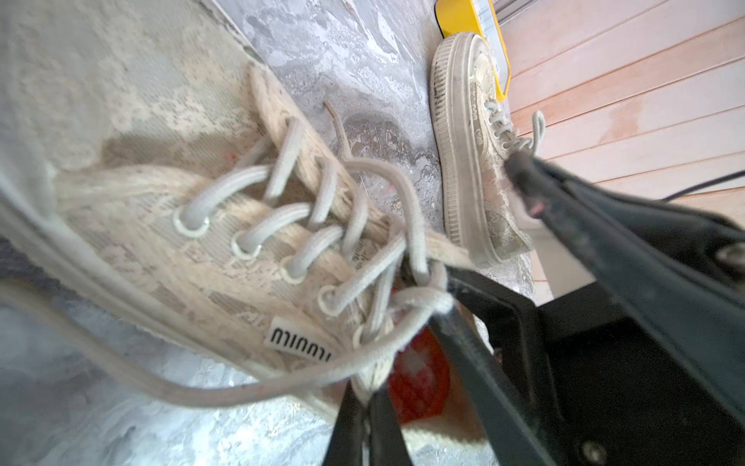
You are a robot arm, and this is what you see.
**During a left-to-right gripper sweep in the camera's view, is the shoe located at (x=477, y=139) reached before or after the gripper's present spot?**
after

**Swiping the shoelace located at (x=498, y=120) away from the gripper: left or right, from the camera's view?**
right

